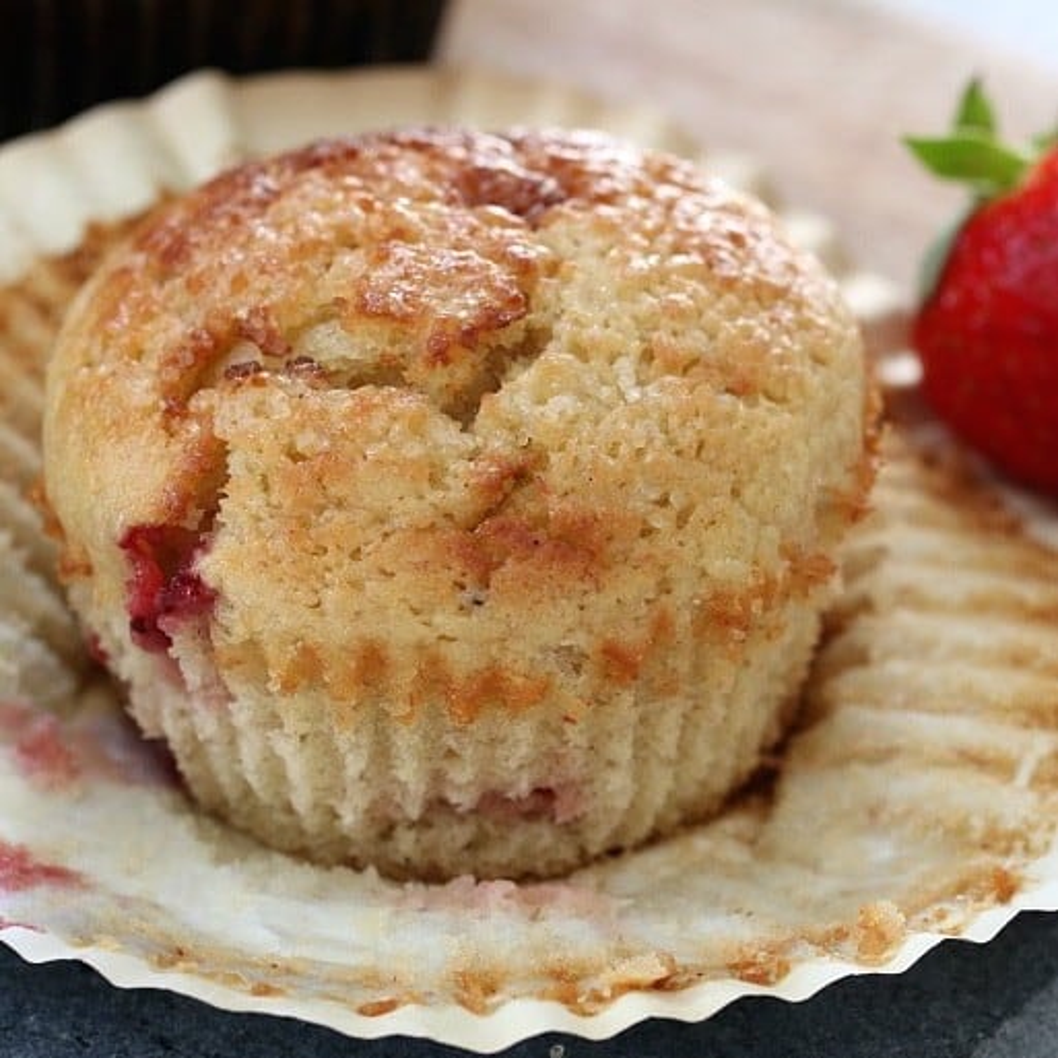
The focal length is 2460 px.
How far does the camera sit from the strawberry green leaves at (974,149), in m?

About 0.24 m.

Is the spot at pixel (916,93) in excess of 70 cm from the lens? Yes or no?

no

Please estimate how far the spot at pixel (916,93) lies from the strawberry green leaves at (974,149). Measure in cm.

Estimated: 8 cm.

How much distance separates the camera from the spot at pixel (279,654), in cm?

The camera is 19 cm from the spot at pixel (279,654).

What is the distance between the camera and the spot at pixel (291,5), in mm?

It's about 280 mm away.

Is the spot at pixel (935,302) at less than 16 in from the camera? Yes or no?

yes

